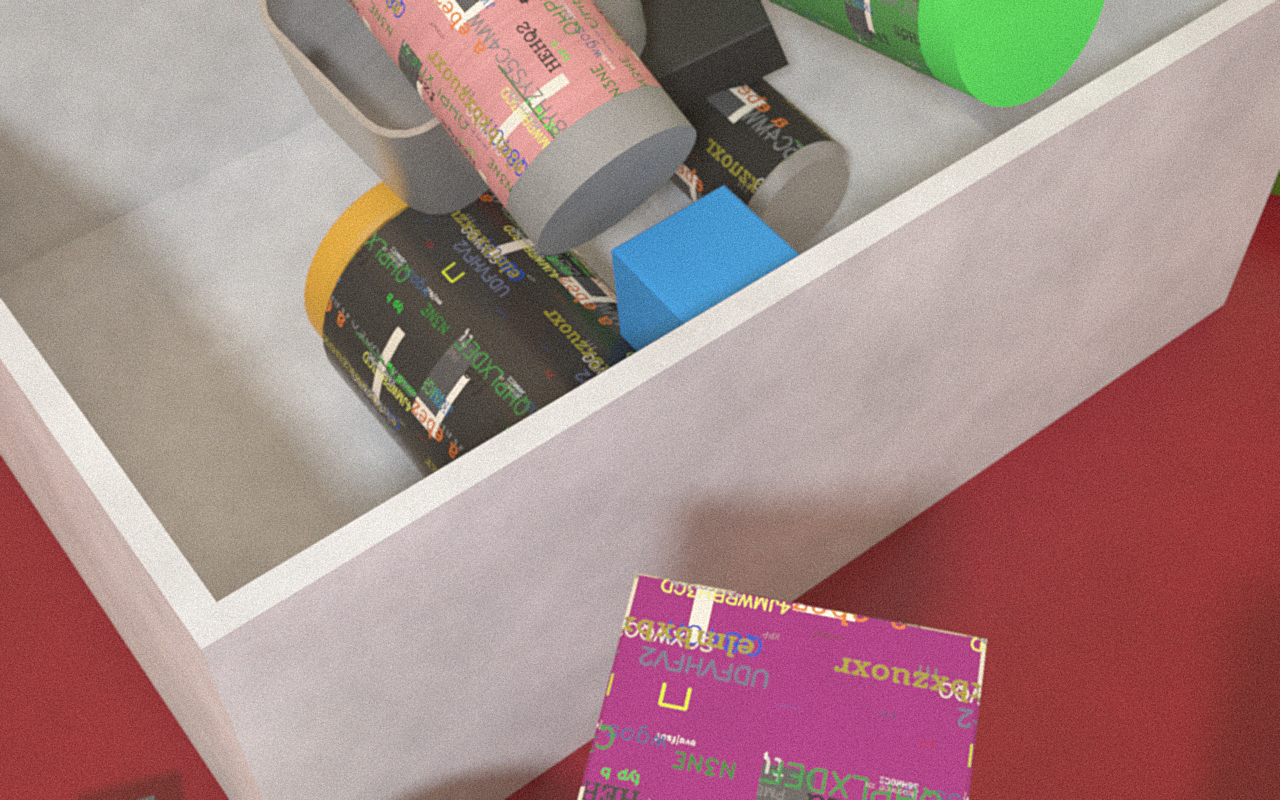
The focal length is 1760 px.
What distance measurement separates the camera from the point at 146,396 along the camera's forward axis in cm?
63.8

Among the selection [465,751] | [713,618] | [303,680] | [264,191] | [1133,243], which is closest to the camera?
[713,618]

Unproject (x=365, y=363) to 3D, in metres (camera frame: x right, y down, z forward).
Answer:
(-0.089, -0.012, 0.571)

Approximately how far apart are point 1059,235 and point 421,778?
0.25 m

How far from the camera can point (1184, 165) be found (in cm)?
55.5

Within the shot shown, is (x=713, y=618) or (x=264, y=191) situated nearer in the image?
(x=713, y=618)

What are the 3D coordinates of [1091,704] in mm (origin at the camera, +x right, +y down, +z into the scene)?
(146, 98, 567)

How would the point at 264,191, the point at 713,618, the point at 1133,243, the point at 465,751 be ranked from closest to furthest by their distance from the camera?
the point at 713,618
the point at 465,751
the point at 1133,243
the point at 264,191

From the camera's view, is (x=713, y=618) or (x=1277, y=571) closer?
(x=713, y=618)

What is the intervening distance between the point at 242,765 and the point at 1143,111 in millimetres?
310

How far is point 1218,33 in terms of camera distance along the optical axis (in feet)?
1.67

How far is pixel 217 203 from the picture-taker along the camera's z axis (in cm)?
69.6

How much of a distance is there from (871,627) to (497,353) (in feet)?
0.72

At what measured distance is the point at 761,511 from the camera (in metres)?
0.53

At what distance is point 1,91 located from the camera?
617mm

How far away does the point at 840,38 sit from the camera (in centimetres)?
75.4

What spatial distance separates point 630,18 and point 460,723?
228 millimetres

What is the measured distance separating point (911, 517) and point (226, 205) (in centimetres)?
29.6

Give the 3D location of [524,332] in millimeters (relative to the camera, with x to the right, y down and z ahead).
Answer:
(-36, -21, 542)

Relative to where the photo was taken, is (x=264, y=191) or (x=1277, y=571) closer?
(x=1277, y=571)

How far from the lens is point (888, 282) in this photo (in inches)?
18.85

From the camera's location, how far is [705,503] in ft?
1.63

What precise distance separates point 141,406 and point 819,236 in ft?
0.86
